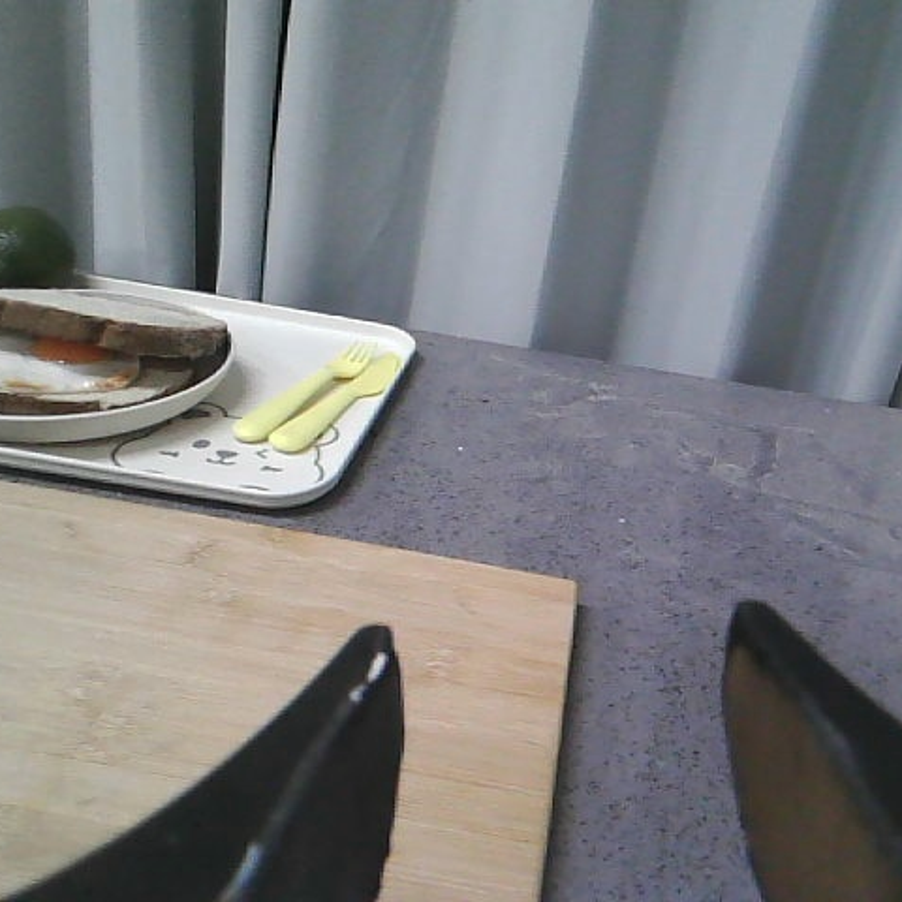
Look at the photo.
gripper pushed 32 centimetres where it points... still short of the wooden cutting board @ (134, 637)?
Answer: no
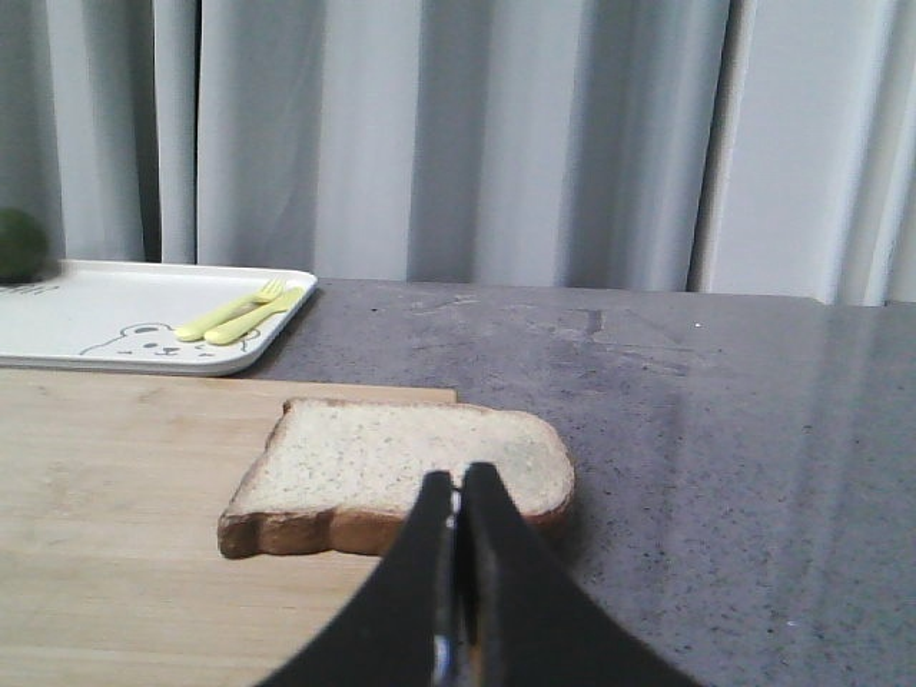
gripper pushed 6 centimetres where it points... still short of the bread?
Answer: yes
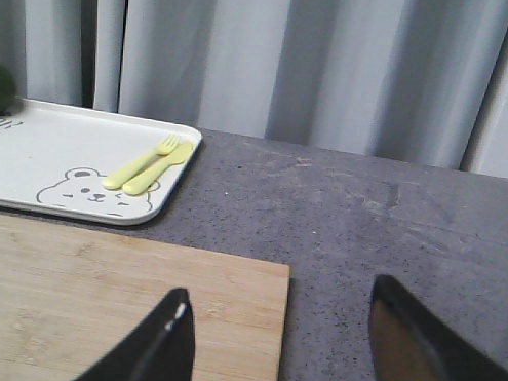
gripper pushed 40 centimetres where it points... still short of the wooden cutting board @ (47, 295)?
Answer: no
